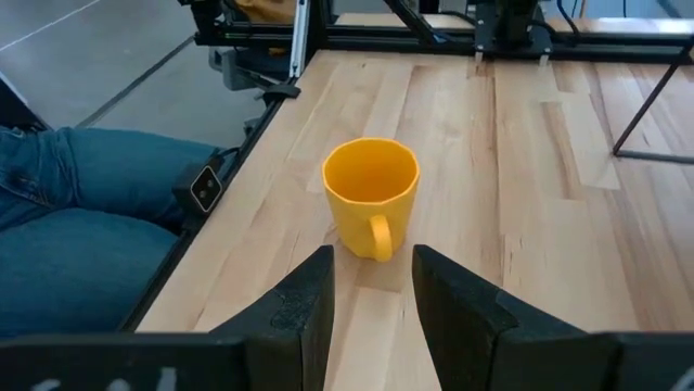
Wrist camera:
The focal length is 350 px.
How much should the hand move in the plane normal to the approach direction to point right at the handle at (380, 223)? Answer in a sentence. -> It's 20 mm right and 68 mm down.
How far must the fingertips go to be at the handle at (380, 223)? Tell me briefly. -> 191 mm.
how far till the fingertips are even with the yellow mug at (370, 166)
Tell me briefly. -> 256 mm ahead.
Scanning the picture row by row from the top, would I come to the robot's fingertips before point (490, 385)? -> Yes.
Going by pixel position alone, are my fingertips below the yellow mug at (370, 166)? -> Yes.
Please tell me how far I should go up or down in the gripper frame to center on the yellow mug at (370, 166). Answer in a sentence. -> Move the gripper 41 mm down.
